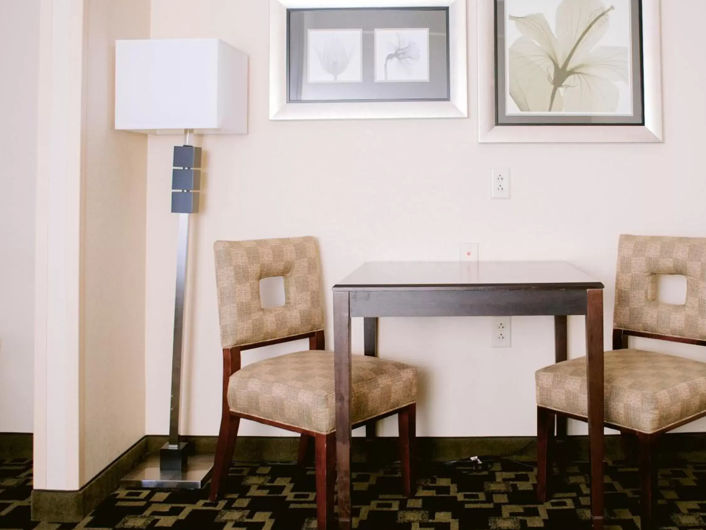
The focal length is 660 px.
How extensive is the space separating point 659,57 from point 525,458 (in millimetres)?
1748

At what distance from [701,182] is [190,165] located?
2.09 meters

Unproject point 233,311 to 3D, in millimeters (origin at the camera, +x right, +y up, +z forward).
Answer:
(-436, -167, 2378)

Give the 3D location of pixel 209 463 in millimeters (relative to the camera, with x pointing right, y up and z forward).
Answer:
(-588, -813, 2675)

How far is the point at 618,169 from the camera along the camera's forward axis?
2772 millimetres

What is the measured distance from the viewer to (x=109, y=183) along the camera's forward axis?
7.97 ft

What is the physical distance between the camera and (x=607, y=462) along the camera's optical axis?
2727 mm

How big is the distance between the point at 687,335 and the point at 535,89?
1.14m

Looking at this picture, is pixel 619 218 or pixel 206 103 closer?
pixel 206 103

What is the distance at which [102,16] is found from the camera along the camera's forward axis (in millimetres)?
2333

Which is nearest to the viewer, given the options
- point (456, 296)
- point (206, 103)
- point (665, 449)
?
point (456, 296)

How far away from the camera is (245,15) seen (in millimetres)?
2768

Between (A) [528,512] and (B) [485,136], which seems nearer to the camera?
(A) [528,512]

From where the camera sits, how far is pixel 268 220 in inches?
110

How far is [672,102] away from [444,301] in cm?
153

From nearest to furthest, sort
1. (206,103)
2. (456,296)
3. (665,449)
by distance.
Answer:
(456,296) → (206,103) → (665,449)

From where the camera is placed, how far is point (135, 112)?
2.36 meters

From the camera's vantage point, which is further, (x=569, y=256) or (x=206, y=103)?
(x=569, y=256)

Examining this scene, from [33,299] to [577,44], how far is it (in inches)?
99.6

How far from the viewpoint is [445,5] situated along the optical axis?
2.75m

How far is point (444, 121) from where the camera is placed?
2772 millimetres

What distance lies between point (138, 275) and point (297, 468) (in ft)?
3.40

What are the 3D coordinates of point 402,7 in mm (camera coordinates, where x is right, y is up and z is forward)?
(205, 1081, 2752)
